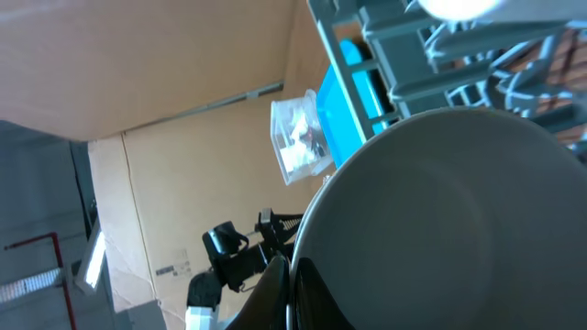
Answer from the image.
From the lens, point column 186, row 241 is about 1122mm away.
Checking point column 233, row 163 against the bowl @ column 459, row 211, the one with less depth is the bowl @ column 459, row 211.
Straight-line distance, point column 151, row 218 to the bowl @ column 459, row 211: 1162mm.
